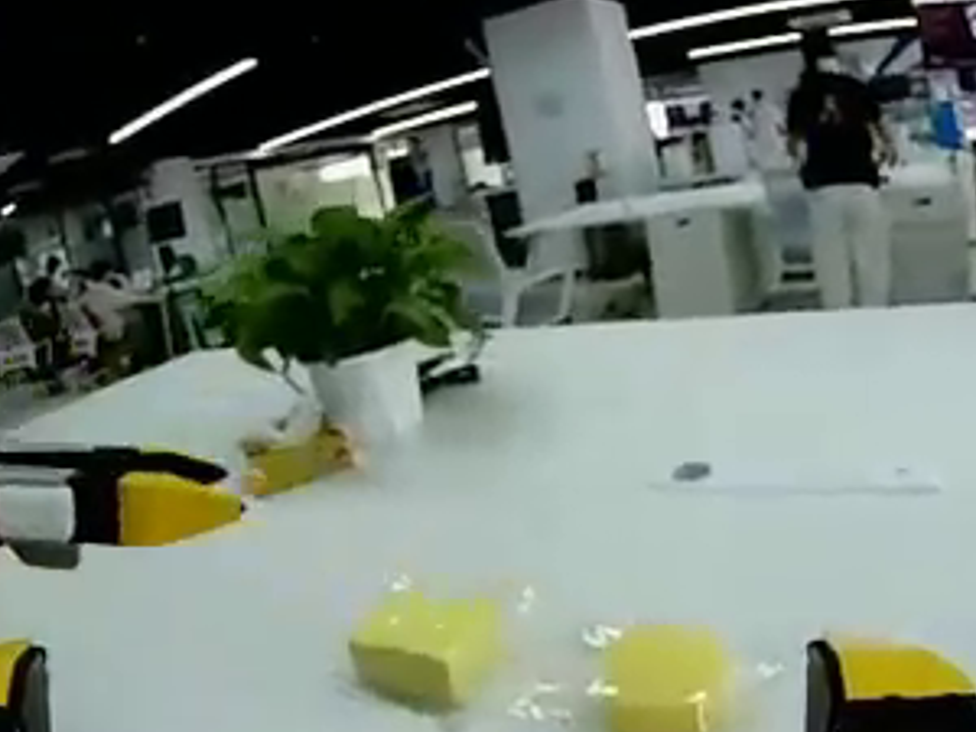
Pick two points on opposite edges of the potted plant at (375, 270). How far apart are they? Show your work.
Physical size ≈ 26.9 cm
Endpoints: (307, 367), (424, 202)
Size in pixels = √((424 - 307)² + (367 - 202)²) = 202 px
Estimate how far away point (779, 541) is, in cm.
48.4
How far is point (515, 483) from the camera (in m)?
0.719
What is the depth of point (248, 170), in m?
5.789
